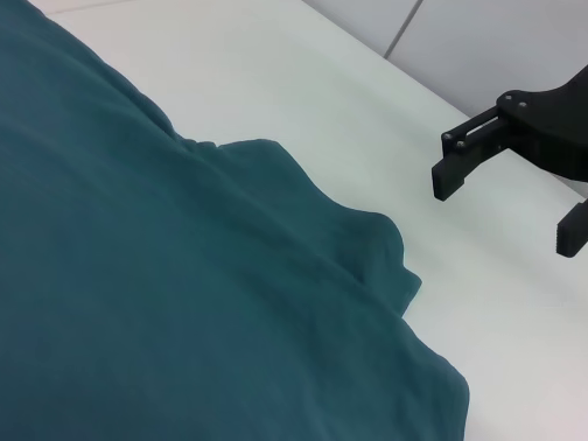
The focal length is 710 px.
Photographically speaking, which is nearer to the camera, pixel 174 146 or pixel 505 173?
pixel 174 146

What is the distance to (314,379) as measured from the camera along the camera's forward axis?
39.0cm

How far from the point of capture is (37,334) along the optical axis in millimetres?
336

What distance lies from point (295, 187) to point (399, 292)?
0.349 ft

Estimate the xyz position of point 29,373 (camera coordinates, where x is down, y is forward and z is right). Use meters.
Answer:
(0.067, 0.319, -0.116)

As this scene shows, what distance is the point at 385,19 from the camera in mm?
818

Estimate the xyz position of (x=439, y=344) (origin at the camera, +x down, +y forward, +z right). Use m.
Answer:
(0.082, 0.469, 0.095)

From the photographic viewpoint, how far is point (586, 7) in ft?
2.336

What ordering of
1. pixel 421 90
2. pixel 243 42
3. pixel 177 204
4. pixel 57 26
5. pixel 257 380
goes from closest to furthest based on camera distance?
pixel 257 380 → pixel 177 204 → pixel 57 26 → pixel 243 42 → pixel 421 90

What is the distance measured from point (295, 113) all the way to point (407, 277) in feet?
0.636

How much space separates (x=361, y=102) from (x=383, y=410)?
380mm

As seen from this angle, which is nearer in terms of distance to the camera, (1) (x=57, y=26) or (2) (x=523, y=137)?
(2) (x=523, y=137)

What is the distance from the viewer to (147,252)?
0.406 metres

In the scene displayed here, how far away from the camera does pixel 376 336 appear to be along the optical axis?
0.429m

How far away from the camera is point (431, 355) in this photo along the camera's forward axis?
17.26 inches

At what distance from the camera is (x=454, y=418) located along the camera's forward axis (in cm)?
41.7

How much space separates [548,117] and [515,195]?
329 mm

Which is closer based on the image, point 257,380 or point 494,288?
point 257,380

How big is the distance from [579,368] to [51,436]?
38.2 cm

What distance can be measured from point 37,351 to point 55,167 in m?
0.133

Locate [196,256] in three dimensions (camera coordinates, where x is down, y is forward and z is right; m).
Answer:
(0.021, 0.422, -0.058)

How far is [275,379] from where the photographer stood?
14.97 inches

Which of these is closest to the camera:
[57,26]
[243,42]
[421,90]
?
[57,26]
